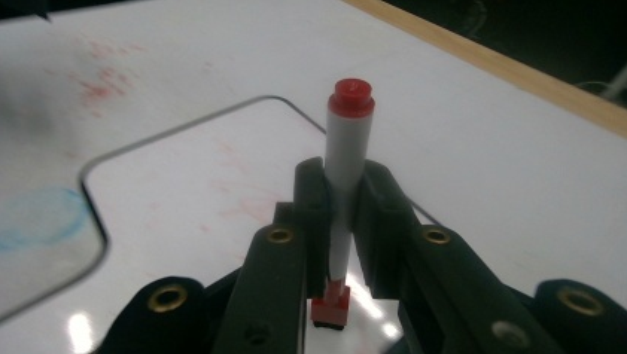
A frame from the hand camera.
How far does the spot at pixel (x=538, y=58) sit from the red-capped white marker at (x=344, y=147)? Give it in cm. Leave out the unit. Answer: 183.4
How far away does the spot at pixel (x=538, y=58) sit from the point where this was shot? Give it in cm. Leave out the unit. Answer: 149.8
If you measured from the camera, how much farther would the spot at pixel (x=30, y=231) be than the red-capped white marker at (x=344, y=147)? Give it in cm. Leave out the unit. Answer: 9.4
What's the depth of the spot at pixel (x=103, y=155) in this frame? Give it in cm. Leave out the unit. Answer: 22.3
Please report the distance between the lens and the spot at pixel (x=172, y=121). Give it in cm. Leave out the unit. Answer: 25.2
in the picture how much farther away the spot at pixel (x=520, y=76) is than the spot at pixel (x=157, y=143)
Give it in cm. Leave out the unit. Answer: 14.7
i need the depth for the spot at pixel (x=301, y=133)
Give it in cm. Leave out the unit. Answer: 24.8
